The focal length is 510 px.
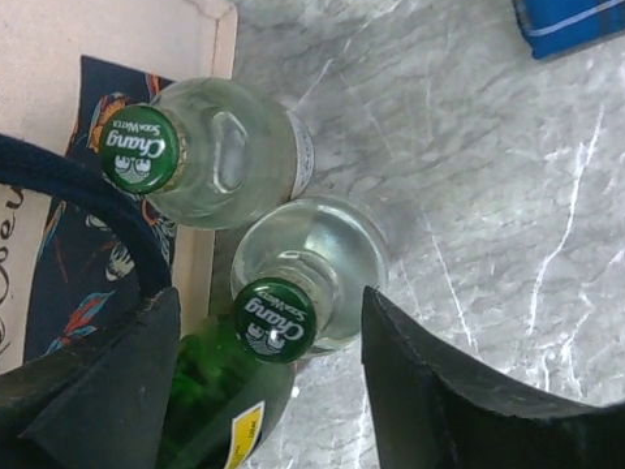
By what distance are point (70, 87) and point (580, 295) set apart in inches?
11.04

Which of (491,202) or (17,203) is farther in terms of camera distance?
(491,202)

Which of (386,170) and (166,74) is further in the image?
(386,170)

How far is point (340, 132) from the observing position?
0.309 meters

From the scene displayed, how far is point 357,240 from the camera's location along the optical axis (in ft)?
0.667

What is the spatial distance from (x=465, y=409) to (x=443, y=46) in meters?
0.267

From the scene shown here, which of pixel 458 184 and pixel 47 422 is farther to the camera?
pixel 458 184

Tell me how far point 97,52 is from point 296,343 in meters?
0.121

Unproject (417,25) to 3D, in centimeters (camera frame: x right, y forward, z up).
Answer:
(5.9, 29.4, 11.9)

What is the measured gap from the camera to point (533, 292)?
0.303 m

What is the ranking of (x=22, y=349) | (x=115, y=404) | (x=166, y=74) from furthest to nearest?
(x=166, y=74) → (x=22, y=349) → (x=115, y=404)

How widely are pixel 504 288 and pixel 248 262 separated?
17.7 cm

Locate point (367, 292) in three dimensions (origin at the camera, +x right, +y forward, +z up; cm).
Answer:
(1.5, 14.1, -1.6)

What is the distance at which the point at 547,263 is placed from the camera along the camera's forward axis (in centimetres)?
29.9

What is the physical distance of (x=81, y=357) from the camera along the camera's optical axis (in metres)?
0.091

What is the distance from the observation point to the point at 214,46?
30.9 cm

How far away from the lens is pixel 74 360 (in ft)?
0.294

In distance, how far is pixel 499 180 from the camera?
298mm

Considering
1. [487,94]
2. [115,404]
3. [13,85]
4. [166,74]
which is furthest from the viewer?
[487,94]

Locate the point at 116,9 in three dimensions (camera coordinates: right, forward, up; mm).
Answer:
(-74, 189, 85)

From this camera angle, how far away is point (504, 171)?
0.973 feet

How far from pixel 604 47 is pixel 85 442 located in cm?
30.8

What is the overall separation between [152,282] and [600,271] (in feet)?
0.802
